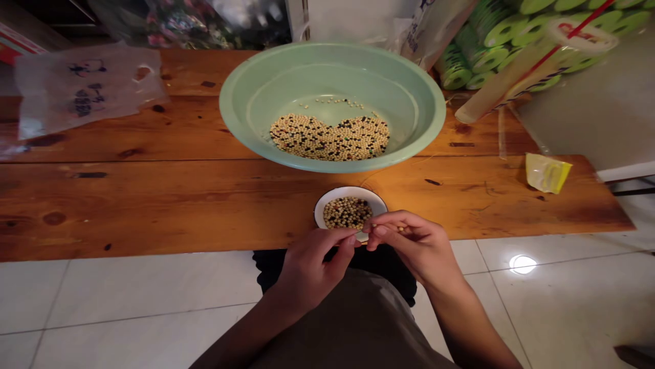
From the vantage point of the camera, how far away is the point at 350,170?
0.688 ft

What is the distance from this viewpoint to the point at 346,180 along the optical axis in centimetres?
31.2

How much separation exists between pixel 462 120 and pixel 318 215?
43.9cm

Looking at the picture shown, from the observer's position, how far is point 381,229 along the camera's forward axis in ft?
0.585

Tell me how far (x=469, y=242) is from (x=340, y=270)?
87.6 cm

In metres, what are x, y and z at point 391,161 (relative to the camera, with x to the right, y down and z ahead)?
(0.079, -0.044, 0.213)

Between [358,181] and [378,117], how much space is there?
0.686 ft

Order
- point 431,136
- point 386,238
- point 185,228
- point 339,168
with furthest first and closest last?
point 185,228
point 431,136
point 339,168
point 386,238

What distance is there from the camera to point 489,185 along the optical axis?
1.077 ft

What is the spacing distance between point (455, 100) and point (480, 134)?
0.131 m

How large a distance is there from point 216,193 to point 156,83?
38.1 cm

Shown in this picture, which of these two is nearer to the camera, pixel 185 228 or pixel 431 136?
pixel 431 136

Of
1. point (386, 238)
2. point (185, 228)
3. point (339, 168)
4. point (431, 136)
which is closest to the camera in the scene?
point (386, 238)

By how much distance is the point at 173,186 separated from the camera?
0.972 feet

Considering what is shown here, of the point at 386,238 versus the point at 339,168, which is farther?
the point at 339,168

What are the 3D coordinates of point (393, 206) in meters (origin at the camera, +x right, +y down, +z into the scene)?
(0.114, 0.050, 0.300)

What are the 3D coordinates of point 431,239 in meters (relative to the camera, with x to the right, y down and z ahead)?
(0.105, 0.074, 0.171)

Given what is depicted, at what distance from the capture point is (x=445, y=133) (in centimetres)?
36.7

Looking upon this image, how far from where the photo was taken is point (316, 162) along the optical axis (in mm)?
209

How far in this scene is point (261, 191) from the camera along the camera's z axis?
0.993 ft

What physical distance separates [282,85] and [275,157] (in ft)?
0.857

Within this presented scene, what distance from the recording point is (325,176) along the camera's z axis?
0.315 meters

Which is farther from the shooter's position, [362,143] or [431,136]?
[362,143]
